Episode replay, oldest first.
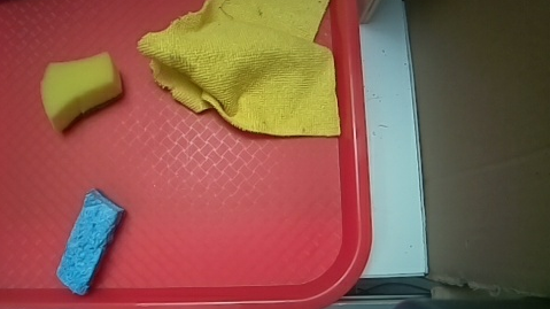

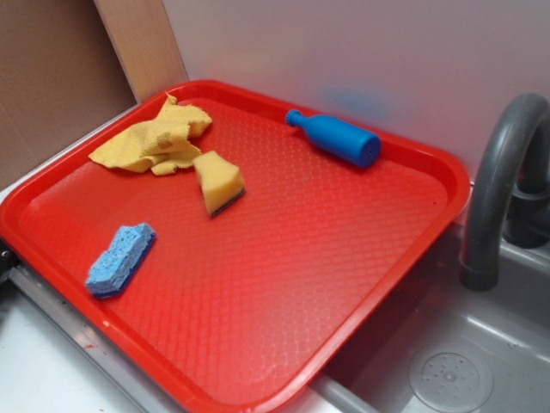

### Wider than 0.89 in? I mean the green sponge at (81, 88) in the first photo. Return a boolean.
true

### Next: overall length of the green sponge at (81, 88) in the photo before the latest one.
around 2.3 in

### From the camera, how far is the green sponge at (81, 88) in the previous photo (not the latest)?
around 10.5 in

